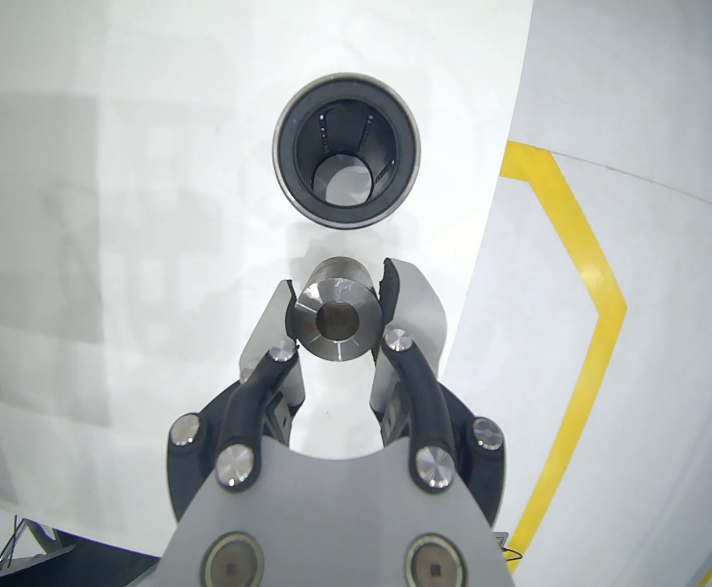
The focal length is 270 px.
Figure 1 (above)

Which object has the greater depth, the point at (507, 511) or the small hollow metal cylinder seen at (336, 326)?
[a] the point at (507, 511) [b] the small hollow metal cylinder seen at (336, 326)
[a]

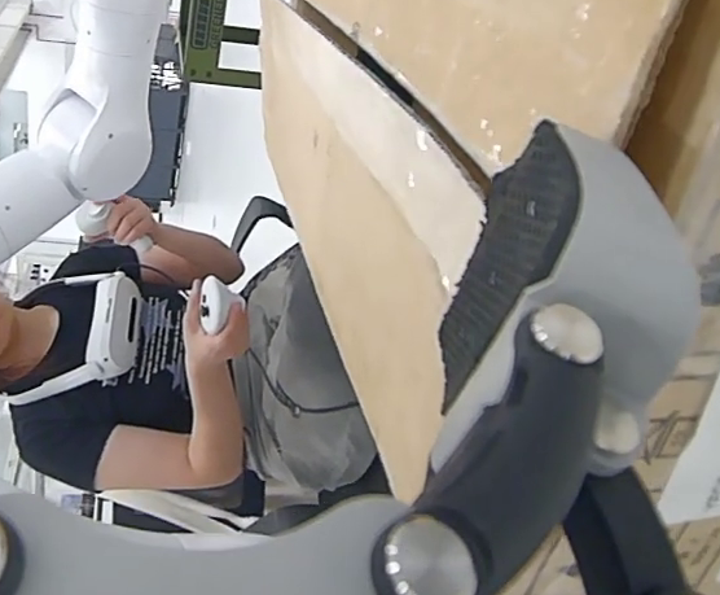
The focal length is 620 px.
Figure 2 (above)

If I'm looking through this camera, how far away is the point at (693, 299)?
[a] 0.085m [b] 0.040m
[a]

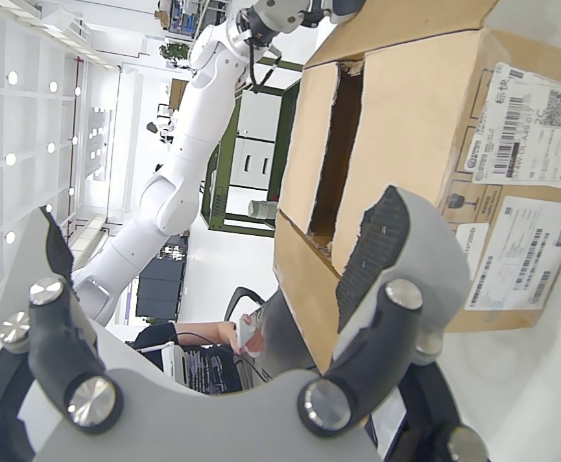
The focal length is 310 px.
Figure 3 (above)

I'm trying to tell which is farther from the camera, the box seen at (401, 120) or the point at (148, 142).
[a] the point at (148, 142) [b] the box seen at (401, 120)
[a]

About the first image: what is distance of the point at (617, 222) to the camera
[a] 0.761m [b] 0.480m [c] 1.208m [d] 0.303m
[a]

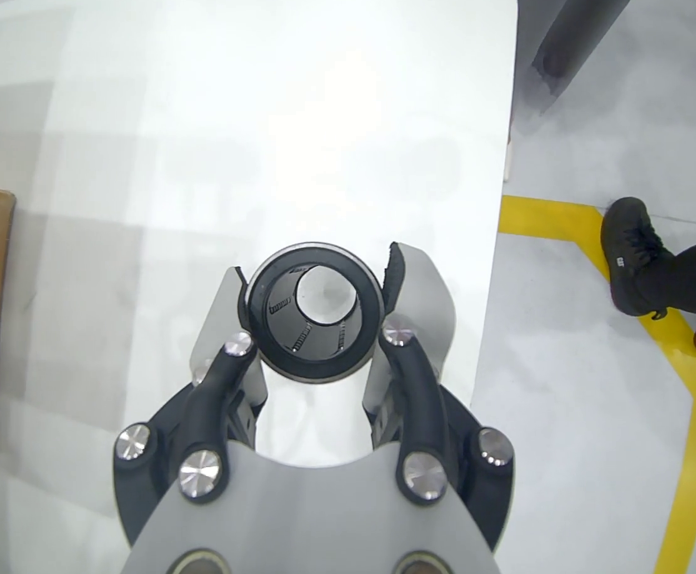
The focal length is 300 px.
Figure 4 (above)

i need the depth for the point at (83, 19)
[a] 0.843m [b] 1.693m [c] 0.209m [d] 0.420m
[c]

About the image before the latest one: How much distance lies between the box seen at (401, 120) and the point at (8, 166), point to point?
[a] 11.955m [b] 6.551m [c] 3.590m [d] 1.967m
[b]

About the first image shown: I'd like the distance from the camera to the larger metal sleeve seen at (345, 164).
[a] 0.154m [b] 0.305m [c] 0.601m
[a]

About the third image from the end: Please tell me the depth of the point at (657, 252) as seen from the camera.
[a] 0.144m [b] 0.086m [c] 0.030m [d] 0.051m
[b]

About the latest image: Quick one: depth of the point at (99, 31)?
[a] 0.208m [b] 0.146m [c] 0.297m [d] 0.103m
[a]

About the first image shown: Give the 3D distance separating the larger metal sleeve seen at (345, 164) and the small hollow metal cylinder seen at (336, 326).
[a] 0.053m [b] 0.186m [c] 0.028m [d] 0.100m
[d]

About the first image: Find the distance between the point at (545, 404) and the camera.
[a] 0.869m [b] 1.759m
[a]

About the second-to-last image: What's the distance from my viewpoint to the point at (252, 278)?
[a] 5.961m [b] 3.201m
[b]

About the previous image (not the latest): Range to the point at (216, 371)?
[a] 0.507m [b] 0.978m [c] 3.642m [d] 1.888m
[b]

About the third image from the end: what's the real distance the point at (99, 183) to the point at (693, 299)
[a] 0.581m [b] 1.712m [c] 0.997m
[a]

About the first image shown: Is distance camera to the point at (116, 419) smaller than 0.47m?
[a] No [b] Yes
[b]

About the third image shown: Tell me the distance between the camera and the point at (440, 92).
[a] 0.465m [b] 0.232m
[b]

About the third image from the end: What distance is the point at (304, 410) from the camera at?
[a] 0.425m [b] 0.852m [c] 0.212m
[b]

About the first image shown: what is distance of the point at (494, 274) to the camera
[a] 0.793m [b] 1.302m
[a]

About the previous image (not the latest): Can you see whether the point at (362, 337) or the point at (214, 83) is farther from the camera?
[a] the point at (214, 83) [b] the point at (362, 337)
[a]

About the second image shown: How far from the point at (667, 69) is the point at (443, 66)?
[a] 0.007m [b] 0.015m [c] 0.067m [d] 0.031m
[c]

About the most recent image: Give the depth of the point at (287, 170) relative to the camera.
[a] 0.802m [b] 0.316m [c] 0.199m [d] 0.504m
[c]

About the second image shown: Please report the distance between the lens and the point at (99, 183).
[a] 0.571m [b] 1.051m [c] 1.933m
[a]

